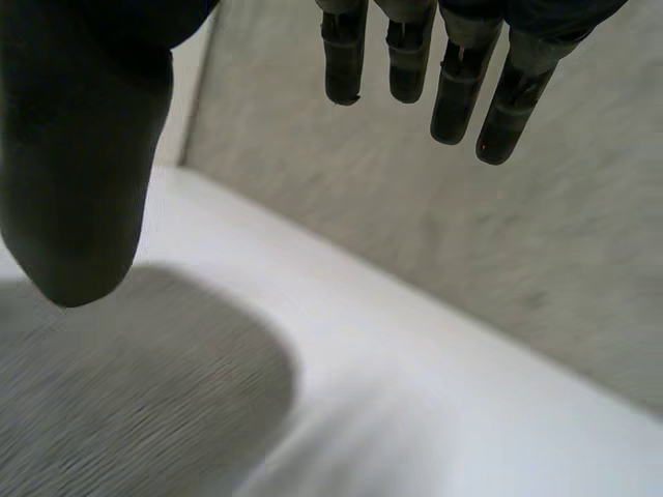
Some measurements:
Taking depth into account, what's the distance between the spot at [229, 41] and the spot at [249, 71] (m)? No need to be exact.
~0.09m
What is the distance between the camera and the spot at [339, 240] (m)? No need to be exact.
Roughly 0.75m from the viewpoint.
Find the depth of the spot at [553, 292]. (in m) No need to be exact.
0.58m from the camera.
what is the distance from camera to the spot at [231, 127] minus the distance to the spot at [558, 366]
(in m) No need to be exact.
Just about 0.28m.
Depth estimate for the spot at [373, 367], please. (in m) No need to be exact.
Roughly 0.47m from the viewpoint.
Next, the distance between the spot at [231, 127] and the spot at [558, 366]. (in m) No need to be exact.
Close to 0.74m.
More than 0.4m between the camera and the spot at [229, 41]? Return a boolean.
true
